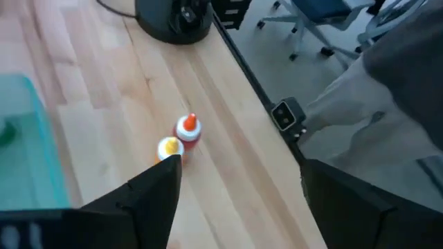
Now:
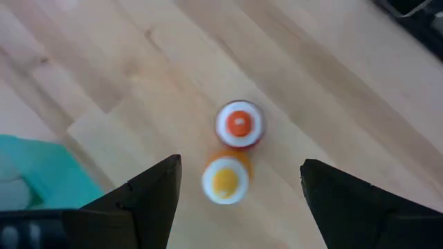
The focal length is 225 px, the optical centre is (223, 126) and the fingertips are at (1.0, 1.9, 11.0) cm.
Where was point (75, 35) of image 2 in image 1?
[102, 60]
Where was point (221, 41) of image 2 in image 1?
[189, 103]
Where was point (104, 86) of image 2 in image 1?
[103, 93]
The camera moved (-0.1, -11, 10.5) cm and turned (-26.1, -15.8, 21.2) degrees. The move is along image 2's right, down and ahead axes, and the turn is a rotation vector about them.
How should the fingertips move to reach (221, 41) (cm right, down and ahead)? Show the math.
In image 1: (189, 103)
Lens distortion: small
Without the rotation = (189, 103) rotated by (26.1, 15.8, -21.2) degrees = (223, -7)
Parallax in y = -7 - 41 = -48 px
Pixels from centre = -7 - 126 = -133 px
Depth = (focal length * move down - pixels from centre * move ahead) / parallax = (225 * (-11) - (-133) * 10.5) / (-48) = (-2475 - (-1396.5)) / (-48) = -1078.5 / (-48) = 22.5 cm
Right of the camera = (x - centre x) * depth / focal length = (221 - 223) * 22.5 / 225 = -0.2 cm
Down from the camera = (y - centre y) * depth / focal length = (41 - 126) * 22.5 / 225 = -8.5 cm
From the fingertips = (right, down, depth) - fingertips = (-0.2, -8.5, 22.5) - (1.0, 1.9, 11.0) = (-1.2, -10.4, 11.5) cm
Is that point where the fingertips would close? no
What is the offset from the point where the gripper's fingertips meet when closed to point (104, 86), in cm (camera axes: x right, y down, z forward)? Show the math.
In image 1: (103, 93)
Lens distortion: small
Without the rotation = (103, 93) rotated by (26.1, 15.8, -21.2) degrees = (140, 25)
Parallax in y = 25 - 86 = -61 px
Pixels from centre = 25 - 126 = -101 px
Depth = (focal length * move down - pixels from centre * move ahead) / parallax = (225 * (-11) - (-101) * 10.5) / (-61) = (-2475 - (-1060.5)) / (-61) = -1414.5 / (-61) = 23.2 cm
Right of the camera ≈ -12.4 cm
Down from the camera ≈ -4.2 cm
From the fingertips = (right, down, depth) - fingertips = (-12.4, -4.2, 23.2) - (1.0, 1.9, 11.0) = (-13.4, -6.1, 12.2) cm
Is that point where the fingertips would close? no
